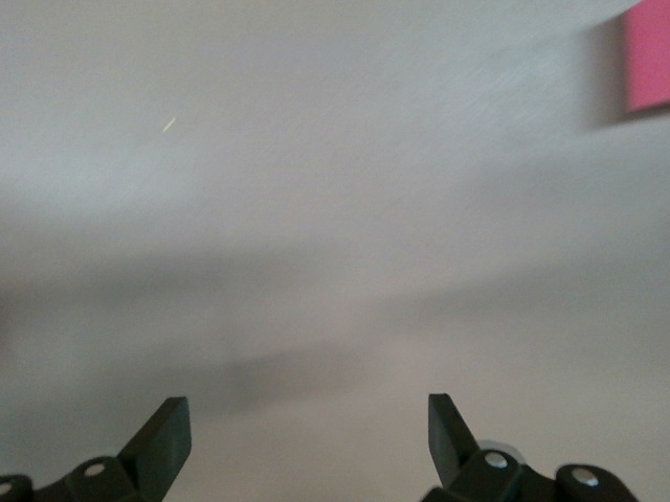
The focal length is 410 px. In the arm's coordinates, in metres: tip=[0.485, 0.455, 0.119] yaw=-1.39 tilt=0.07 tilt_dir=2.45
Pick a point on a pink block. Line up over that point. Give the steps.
Pink block: at (647, 20)
Where the gripper would land: (329, 311)
Error right in the picture ≈ 0.192 m
Error up in the picture ≈ 0.181 m
Picture right, in the arm's axes = (cos(yaw), sin(yaw)) = (cos(-1.39), sin(-1.39)) = (0.180, -0.984)
Picture up, in the arm's axes = (-sin(yaw), cos(yaw)) = (0.984, 0.180)
Move = error right * picture right + error up * picture up = 0.192 * (0.180, -0.984) + 0.181 * (0.984, 0.180) = (0.213, -0.156) m
New position = tip + move = (0.485, 0.455) + (0.213, -0.156) = (0.698, 0.299) m
Length of the move = sqrt(0.213^2 + (-0.156)^2) = 0.264 m
Lined up before moving (within 0.02 m)? 0.264 >= 0.02, so no
